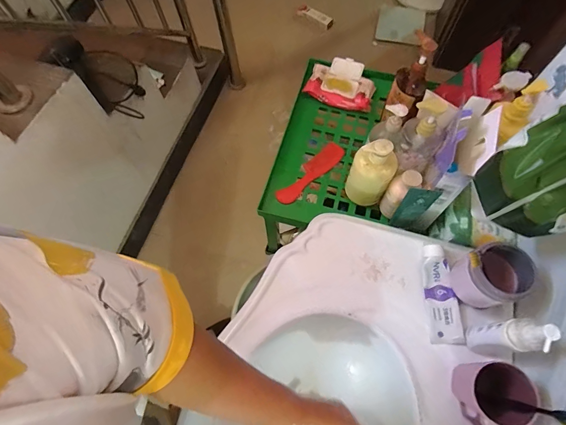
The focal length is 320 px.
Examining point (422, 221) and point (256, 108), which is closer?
point (422, 221)

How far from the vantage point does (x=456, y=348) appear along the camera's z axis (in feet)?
1.77

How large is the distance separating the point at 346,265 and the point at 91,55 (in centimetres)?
110.2

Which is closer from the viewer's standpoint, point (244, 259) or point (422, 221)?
point (422, 221)

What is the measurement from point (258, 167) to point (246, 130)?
212 millimetres

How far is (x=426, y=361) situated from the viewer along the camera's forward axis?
543 mm

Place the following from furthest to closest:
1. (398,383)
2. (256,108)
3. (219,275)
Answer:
(256,108), (219,275), (398,383)

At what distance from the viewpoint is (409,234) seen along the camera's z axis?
0.61 meters

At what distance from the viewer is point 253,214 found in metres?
1.46

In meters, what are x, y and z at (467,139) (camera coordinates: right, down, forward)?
(0.335, -0.133, 0.583)

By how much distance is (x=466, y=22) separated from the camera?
1.54 meters

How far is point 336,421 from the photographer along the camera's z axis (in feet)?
1.30

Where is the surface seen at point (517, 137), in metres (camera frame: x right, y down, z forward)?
(0.302, -0.096, 0.415)

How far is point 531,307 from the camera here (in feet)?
1.63

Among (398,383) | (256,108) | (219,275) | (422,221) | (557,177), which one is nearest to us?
(557,177)

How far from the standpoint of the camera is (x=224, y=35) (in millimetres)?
1552

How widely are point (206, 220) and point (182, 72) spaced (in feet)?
2.13

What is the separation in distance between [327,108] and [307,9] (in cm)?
137.5

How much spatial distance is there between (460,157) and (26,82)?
1.05 metres

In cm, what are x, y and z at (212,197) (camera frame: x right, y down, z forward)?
(-33.8, -7.2, 154.1)

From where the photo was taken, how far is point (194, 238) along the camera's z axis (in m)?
1.45

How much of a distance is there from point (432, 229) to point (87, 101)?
1025 millimetres

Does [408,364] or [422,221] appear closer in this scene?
[408,364]
